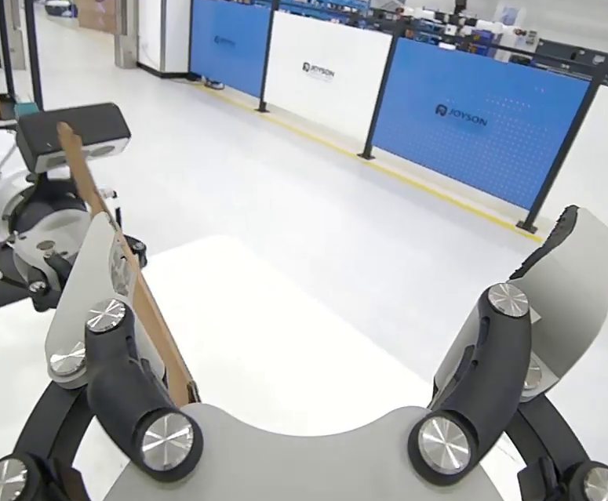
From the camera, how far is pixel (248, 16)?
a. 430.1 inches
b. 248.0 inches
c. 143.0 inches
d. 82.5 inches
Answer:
c. 143.0 inches
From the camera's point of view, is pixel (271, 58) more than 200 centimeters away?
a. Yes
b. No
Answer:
a. Yes
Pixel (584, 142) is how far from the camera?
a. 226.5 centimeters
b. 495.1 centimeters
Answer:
a. 226.5 centimeters
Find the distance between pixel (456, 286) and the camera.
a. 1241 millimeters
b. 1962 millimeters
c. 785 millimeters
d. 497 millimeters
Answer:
b. 1962 millimeters
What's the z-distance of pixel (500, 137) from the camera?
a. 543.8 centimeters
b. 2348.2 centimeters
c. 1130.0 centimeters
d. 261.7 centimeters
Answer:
d. 261.7 centimeters
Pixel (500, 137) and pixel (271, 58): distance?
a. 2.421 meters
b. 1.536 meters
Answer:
a. 2.421 meters
